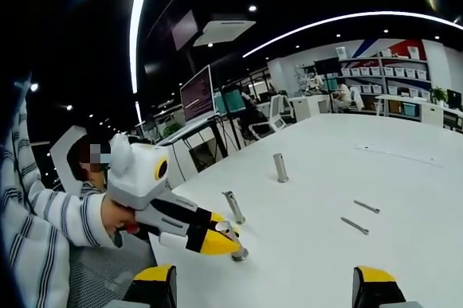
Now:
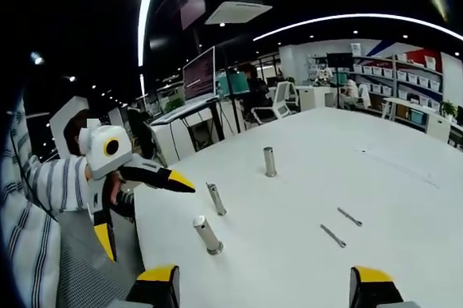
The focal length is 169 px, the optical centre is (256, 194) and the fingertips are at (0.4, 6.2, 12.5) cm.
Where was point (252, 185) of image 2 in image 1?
[266, 191]
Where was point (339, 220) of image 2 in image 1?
[357, 210]
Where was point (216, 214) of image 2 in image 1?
[235, 223]
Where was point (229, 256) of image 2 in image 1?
[254, 262]
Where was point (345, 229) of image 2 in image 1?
[365, 218]
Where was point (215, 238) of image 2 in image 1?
[240, 245]
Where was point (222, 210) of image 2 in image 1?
[241, 218]
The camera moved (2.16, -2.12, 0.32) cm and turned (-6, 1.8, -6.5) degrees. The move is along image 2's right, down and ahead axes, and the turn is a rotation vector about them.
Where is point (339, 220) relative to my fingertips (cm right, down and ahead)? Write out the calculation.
In image 1: (357, 210)
Lens distortion: too large to triangulate
Depth ≈ 24.5 cm
Right of the camera ≈ 13.3 cm
Down from the camera ≈ 4.1 cm
Offset = (right, down, depth) - fingertips = (13.3, 4.1, 24.5) - (0.4, 6.2, 12.5) = (12.9, -2.1, 12.0) cm
Between the fingers? no
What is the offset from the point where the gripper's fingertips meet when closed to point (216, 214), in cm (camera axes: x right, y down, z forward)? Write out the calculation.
In image 1: (235, 223)
Lens distortion: small
Without the rotation = (235, 223) rotated by (6, -1.8, 6.5) degrees = (228, 202)
Shift in x = 228 - 216 = 12 px
Pixels from centre = 228 - 256 = -28 px
Depth = (focal length * move right - pixels from centre * move ahead) / shift = (169 * 2.16 - (-28) * 0.32) / 12 = (365.04 - (-8.96)) / 12 = 374 / 12 = 31.2 cm
Right of the camera ≈ -7.6 cm
Down from the camera ≈ 3.8 cm
Offset = (right, down, depth) - fingertips = (-7.6, 3.8, 31.2) - (0.4, 6.2, 12.5) = (-8.0, -2.4, 18.7) cm
Between the fingers? no
